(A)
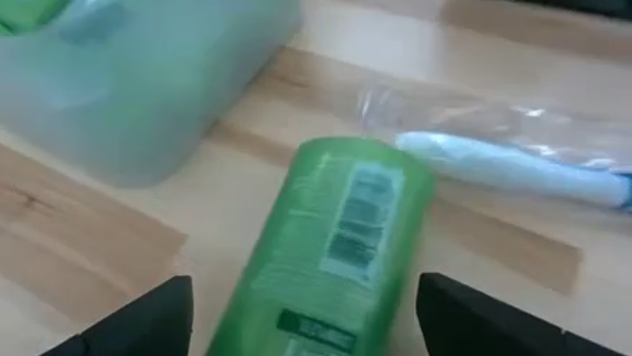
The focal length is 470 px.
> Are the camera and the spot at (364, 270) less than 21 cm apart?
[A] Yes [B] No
[A] Yes
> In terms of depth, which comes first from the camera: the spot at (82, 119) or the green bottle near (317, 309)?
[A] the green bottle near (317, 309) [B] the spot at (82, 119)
[A] the green bottle near (317, 309)
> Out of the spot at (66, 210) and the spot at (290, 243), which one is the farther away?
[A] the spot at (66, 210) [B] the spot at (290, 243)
[A] the spot at (66, 210)
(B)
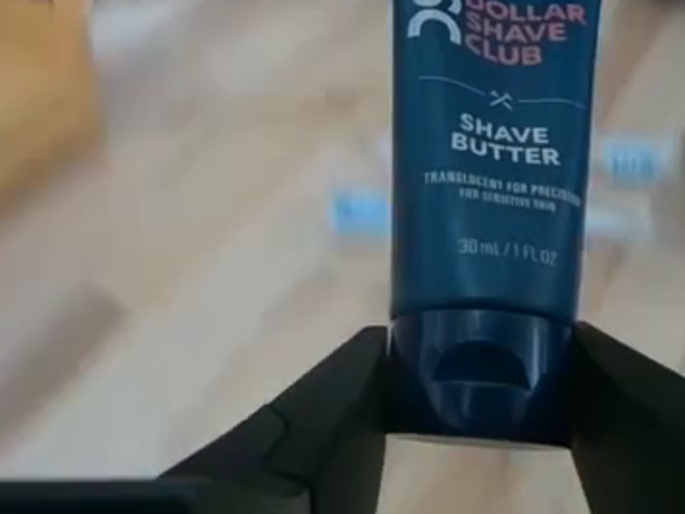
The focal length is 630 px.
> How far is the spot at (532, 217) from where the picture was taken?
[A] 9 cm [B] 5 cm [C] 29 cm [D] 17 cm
[A] 9 cm
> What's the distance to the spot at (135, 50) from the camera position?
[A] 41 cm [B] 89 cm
[A] 41 cm
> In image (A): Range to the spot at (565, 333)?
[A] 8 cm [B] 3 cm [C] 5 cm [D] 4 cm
[A] 8 cm
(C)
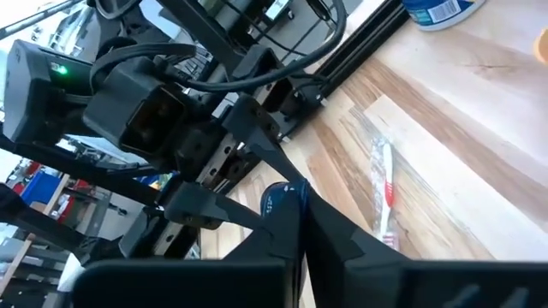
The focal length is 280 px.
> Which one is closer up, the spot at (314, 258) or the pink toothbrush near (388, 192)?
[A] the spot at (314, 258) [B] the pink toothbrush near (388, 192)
[A] the spot at (314, 258)
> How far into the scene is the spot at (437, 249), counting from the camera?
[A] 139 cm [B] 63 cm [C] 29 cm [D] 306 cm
[C] 29 cm
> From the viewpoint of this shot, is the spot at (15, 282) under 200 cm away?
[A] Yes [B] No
[B] No
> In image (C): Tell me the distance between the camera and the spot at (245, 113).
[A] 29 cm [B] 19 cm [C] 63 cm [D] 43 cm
[B] 19 cm
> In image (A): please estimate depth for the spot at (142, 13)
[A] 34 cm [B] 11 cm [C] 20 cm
[B] 11 cm
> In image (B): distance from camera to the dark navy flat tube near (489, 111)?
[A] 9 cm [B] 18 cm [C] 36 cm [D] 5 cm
[A] 9 cm
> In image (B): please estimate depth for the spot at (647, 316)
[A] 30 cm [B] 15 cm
[A] 30 cm
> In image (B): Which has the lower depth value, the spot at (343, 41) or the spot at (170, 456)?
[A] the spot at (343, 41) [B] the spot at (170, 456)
[B] the spot at (170, 456)
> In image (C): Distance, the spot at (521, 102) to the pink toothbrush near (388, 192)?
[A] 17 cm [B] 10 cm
[A] 17 cm
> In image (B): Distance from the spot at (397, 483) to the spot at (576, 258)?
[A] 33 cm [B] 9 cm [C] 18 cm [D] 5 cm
[C] 18 cm
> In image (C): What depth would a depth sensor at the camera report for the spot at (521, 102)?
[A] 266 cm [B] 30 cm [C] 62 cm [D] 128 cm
[B] 30 cm
